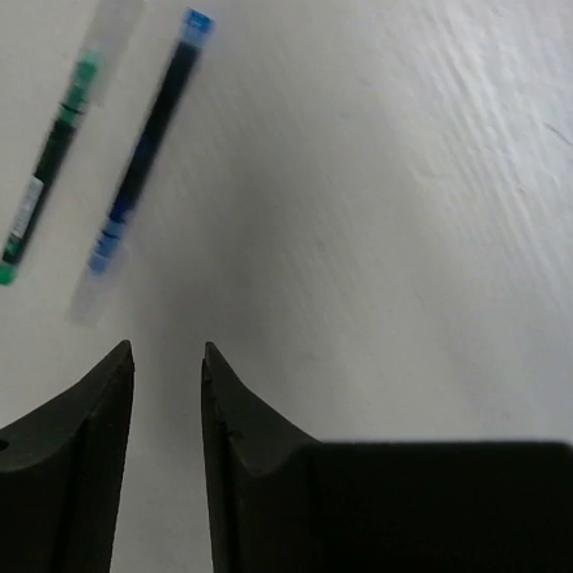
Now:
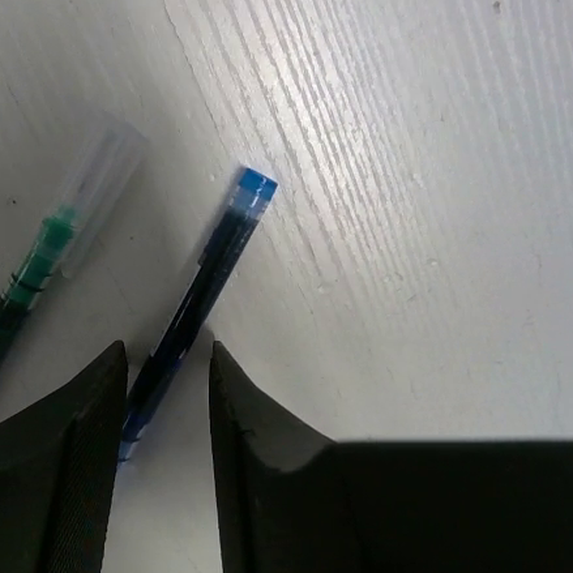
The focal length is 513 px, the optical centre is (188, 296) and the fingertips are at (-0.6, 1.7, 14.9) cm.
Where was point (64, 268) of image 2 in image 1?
[94, 97]
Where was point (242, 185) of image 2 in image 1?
[189, 24]
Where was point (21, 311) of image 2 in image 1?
[67, 127]
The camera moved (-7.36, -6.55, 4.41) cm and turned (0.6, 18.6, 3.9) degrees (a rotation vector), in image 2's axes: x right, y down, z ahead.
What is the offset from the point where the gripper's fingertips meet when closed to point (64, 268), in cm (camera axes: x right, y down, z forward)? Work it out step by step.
In image 1: (94, 97)
Lens distortion: small
Corrected for the turn = (94, 97) rotated by (-0.6, -18.6, -3.9) degrees = (-111, 92)
Disparity in y = 92 - 268 = -176 px
Pixels from centre = 92 - 296 = -204 px
Depth = (focal length · move down - pixels from centre · move ahead) / disparity = (513 · (-6.55) - (-204) · 4.41) / (-176) = (-3360.15 - (-899.64)) / (-176) = -2460.51 / (-176) = 14.0 cm
Right of the camera = (x - centre x) · depth / focal length = (64 - 188) · 14.0 / 513 = -3.4 cm
Down from the camera = (y - centre y) · depth / focal length = (268 - 296) · 14.0 / 513 = -0.8 cm
From the fingertips = (right, down, depth) - fingertips = (-3.4, -0.8, 14.0) - (-0.6, 1.7, 14.9) = (-2.8, -2.5, -0.9) cm
Would closing now pinch that exact spot? no
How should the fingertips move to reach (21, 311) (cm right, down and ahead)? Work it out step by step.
In image 1: (67, 127)
Lens distortion: small
Corrected for the turn = (67, 127) rotated by (-0.6, -18.6, -3.9) degrees = (-144, 124)
Disparity in y = 124 - 311 = -187 px
Pixels from centre = 124 - 296 = -172 px
Depth = (focal length · move down - pixels from centre · move ahead) / disparity = (513 · (-6.55) - (-172) · 4.41) / (-187) = (-3360.15 - (-758.52)) / (-187) = -2601.63 / (-187) = 13.9 cm
Right of the camera = (x - centre x) · depth / focal length = (21 - 188) · 13.9 / 513 = -4.5 cm
Down from the camera = (y - centre y) · depth / focal length = (311 - 296) · 13.9 / 513 = 0.4 cm
From the fingertips = (right, down, depth) - fingertips = (-4.5, 0.4, 13.9) - (-0.6, 1.7, 14.9) = (-3.9, -1.3, -1.0) cm
Would closing now pinch that exact spot? maybe
